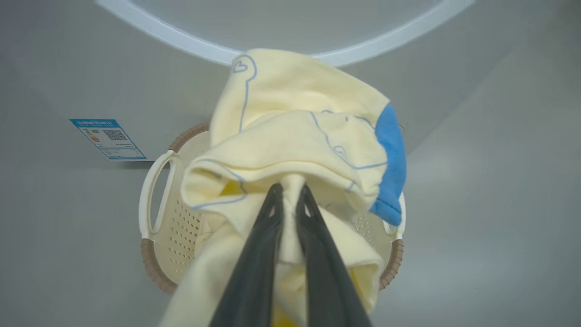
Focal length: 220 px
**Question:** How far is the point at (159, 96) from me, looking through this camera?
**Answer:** 28.0 centimeters.

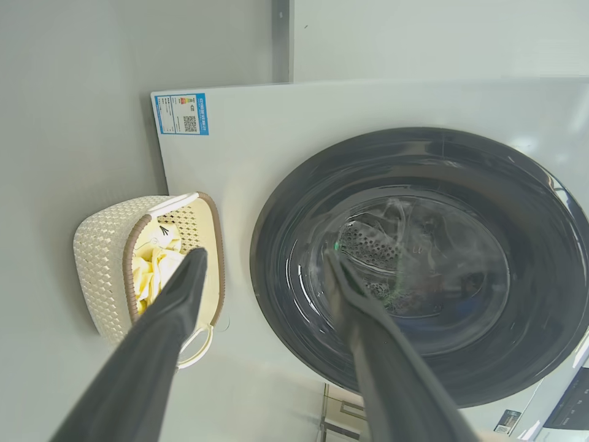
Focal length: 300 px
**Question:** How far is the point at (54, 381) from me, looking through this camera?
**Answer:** 42.1 centimeters.

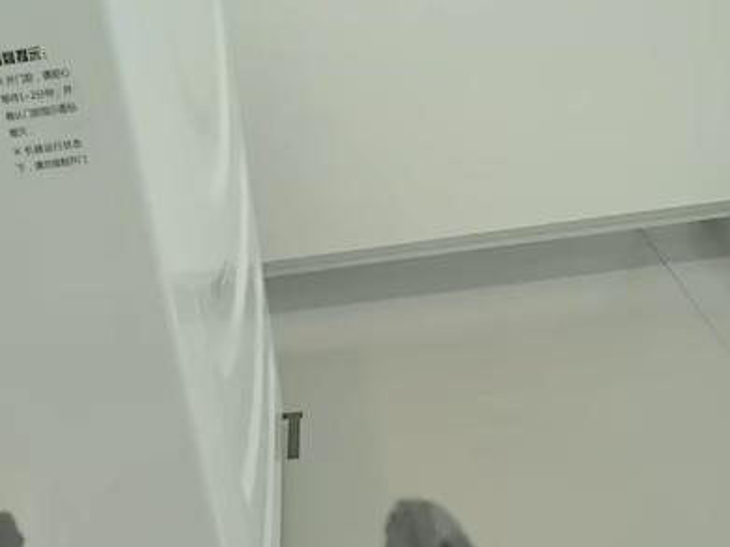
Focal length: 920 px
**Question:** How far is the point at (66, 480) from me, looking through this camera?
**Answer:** 43.1 centimeters.

